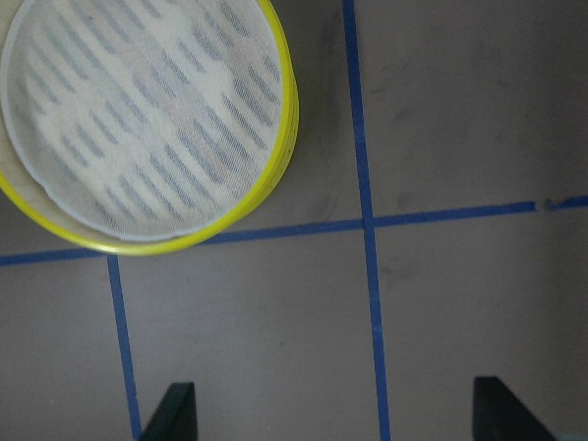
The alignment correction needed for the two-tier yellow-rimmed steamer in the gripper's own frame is 12.7 centimetres left and 12.5 centimetres up.
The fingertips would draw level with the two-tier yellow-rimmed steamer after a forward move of 18.5 centimetres.
